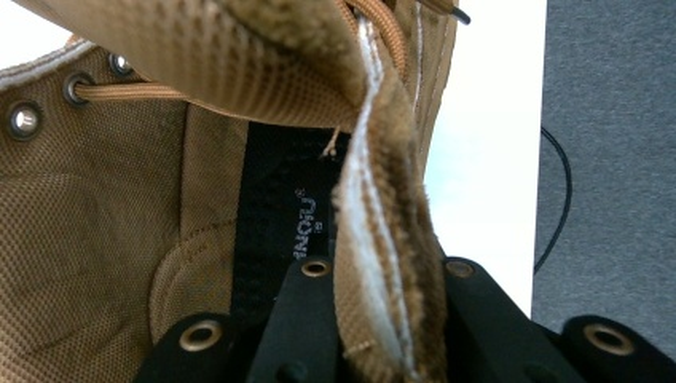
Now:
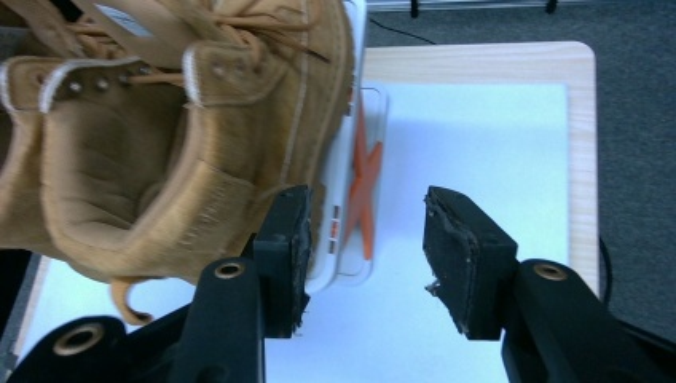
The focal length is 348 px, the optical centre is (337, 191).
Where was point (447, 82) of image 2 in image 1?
out of view
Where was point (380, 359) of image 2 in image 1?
hidden
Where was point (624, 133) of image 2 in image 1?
[594, 34]
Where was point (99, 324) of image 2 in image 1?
on the gripper
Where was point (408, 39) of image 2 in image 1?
out of view
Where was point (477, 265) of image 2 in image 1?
on the gripper
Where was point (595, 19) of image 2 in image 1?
out of view
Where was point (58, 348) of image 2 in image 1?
on the gripper
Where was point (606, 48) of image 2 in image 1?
out of view
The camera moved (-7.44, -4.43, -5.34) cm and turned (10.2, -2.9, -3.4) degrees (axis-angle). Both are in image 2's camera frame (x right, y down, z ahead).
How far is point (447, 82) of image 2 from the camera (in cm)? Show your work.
Same point in image 1: out of view, so can't triangulate
Estimated depth ≈ 44.7 cm
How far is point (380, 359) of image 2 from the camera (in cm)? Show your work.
Same point in image 1: hidden, so can't triangulate
Estimated depth ≈ 39.3 cm
